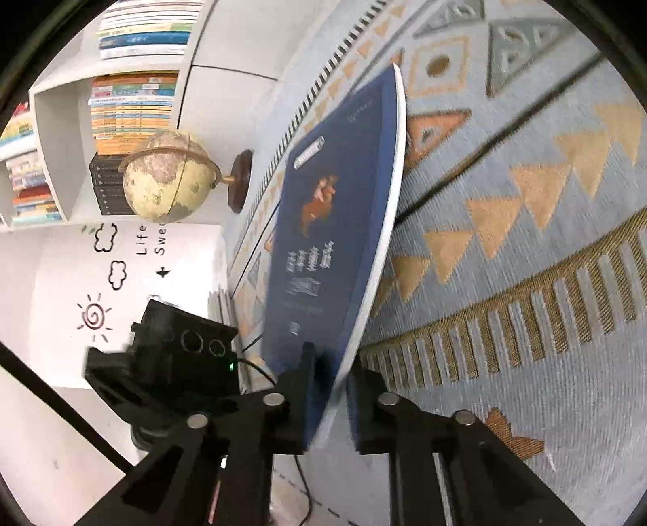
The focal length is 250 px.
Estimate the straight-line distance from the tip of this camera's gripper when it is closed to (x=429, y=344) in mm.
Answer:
53

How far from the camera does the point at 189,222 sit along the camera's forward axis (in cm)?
67.4

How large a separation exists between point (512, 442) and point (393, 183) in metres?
0.129

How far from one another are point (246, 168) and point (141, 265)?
170.4cm

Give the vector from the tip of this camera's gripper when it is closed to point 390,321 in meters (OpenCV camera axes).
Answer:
(0.036, -0.015, 0.007)

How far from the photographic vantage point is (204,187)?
399 mm

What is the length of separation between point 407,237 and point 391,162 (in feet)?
0.134

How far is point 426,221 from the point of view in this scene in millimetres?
115

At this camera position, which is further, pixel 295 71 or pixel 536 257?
pixel 295 71

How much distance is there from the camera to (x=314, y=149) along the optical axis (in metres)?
0.175

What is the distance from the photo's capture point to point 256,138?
410mm

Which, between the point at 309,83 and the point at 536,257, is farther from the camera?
the point at 309,83

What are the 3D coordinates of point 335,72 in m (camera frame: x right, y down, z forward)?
(0.010, -0.207, 0.180)

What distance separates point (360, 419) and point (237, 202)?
18.52 inches

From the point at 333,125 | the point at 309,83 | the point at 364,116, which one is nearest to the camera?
the point at 364,116

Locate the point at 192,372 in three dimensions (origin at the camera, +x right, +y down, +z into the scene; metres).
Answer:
(-0.112, 0.075, 0.181)

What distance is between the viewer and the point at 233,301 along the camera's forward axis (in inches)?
20.05

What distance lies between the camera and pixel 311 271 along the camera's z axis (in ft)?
0.511

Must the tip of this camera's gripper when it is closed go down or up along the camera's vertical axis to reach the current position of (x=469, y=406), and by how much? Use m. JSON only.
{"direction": "down", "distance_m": 0.019}

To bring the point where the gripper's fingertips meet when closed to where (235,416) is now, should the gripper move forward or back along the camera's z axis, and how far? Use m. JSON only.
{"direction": "back", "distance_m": 0.057}

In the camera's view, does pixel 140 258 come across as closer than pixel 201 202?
No

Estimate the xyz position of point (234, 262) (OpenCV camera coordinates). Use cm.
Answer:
(-19.2, -4.5, 50.3)

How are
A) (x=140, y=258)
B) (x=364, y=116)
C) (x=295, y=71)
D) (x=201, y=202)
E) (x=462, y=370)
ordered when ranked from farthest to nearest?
1. (x=140, y=258)
2. (x=201, y=202)
3. (x=295, y=71)
4. (x=364, y=116)
5. (x=462, y=370)

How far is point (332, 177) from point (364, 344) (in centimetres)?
10.8

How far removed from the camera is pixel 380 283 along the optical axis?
0.471 feet

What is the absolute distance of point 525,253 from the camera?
0.072m

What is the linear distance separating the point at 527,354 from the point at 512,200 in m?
0.061
